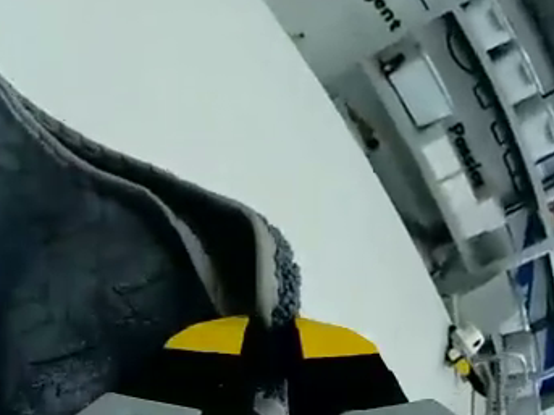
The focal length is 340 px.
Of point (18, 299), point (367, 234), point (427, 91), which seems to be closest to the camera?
point (18, 299)

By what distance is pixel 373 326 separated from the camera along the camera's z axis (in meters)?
0.461

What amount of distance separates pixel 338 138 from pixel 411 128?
1.352m

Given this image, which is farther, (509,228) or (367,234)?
(509,228)

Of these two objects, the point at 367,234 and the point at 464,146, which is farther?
the point at 464,146

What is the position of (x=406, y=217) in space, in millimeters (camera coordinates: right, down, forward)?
(981, 92, 2483)

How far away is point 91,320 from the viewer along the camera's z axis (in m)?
0.162

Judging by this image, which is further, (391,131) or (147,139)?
(391,131)

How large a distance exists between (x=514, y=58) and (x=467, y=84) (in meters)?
0.561

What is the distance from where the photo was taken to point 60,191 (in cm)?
17.2

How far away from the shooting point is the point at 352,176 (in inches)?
23.85

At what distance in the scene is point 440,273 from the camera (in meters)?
2.172

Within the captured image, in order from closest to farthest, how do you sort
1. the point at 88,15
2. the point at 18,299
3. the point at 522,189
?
the point at 18,299
the point at 88,15
the point at 522,189

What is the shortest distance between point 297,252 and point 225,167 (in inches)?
4.92

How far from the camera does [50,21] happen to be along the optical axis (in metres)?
0.214

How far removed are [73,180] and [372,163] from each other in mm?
2353

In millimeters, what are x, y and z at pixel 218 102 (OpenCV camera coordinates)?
(-65, -117, 369)

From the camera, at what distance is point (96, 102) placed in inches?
9.30

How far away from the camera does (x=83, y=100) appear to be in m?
0.226

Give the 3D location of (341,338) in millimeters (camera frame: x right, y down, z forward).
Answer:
(19, 39, 95)

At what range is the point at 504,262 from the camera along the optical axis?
1715 millimetres

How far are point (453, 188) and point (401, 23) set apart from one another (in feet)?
3.604

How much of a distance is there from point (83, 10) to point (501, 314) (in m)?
2.388
